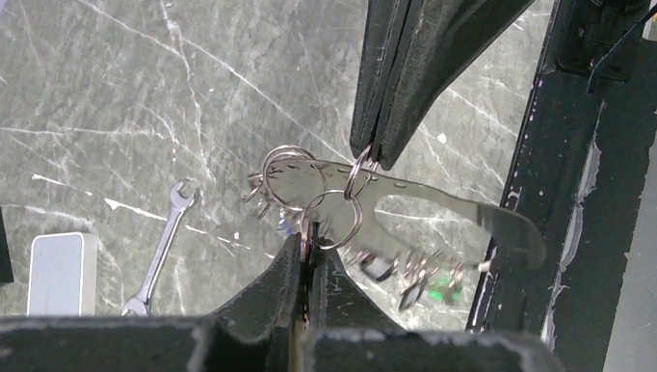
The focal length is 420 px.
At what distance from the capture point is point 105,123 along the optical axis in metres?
0.519

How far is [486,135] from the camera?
1.408 ft

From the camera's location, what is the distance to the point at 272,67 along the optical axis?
491 millimetres

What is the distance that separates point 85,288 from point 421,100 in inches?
18.88

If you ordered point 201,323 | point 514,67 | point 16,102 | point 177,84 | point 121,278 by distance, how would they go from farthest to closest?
point 16,102, point 177,84, point 121,278, point 514,67, point 201,323

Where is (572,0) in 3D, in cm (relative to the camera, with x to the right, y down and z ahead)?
(25.5, -19.3, 43.2)

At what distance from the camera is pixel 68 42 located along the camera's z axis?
556 mm

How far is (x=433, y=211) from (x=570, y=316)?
158 millimetres

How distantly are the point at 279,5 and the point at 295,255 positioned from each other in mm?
457

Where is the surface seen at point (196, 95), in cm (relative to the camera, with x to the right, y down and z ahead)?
(-15.9, -10.8, 50.3)

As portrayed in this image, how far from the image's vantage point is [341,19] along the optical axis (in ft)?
1.597

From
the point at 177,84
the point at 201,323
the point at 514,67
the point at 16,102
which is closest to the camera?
the point at 201,323

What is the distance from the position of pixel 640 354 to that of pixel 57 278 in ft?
1.954

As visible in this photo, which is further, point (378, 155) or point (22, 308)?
point (22, 308)

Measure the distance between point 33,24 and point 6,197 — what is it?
0.790ft

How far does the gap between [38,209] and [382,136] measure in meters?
0.550

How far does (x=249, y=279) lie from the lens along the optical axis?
445 mm

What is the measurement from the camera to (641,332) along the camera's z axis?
36.5cm

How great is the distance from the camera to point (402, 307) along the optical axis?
398mm

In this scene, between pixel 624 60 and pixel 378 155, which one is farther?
pixel 624 60

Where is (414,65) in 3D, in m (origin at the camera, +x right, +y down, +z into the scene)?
(0.021, -0.030, 0.103)

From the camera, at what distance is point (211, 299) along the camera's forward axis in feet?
1.472

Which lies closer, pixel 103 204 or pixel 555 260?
pixel 555 260
